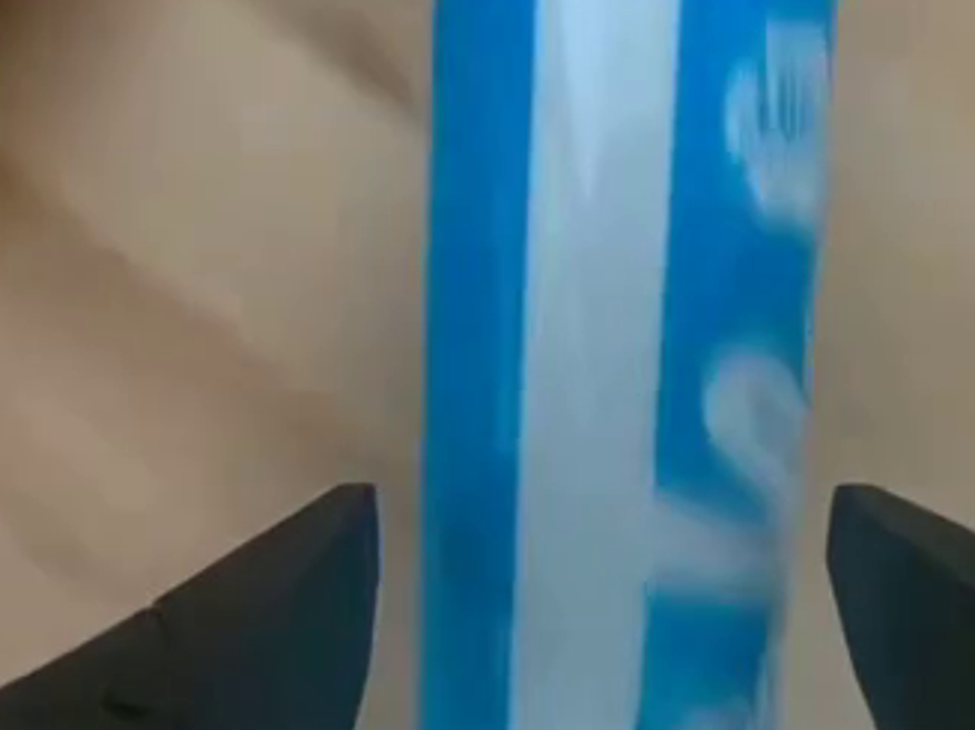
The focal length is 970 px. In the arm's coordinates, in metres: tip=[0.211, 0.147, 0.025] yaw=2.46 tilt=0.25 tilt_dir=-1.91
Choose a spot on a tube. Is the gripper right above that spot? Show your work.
Tube: at (615, 356)
Spot straight below the gripper: (612, 521)
Gap right in the picture ≈ 0.000 m
Gap up in the picture ≈ 0.021 m
Picture right, in the arm's axes = (cos(yaw), sin(yaw)) = (cos(2.46), sin(2.46)) = (-0.777, 0.630)
Picture up, in the arm's axes = (-sin(yaw), cos(yaw)) = (-0.630, -0.777)
Move = gap right × picture right + gap up × picture up = 0.000 × (-0.777, 0.630) + 0.021 × (-0.630, -0.777) = (-0.013, -0.016) m
New position = tip + move = (0.211, 0.147) + (-0.013, -0.016) = (0.198, 0.131) m
Length of the move = √((-0.013)² + (-0.016)²) = 0.021 m
Lined up (within 0.02 m)? 0.021 ≥ 0.02, so no
